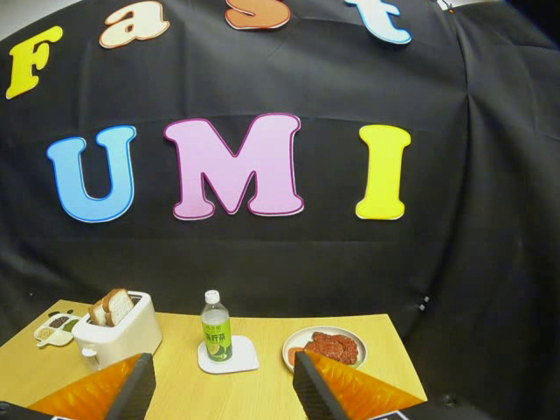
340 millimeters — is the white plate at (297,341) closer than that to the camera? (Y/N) N
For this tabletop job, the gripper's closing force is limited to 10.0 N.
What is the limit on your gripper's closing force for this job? My gripper's closing force is limited to 10.0 N.
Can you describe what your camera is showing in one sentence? A light wooden table holds a white toaster with bread, a green-labelled bottle on a white coaster, a plate of reddish-brown food and a small divided dish, in front of a black cloth with colourful letters on it.
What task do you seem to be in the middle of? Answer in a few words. Handling items on a tabletop
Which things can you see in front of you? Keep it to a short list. Toaster with bread, bottle, coaster, plate of food, divided dish, table, black cloth, colourful letters
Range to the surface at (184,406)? 415 millimeters
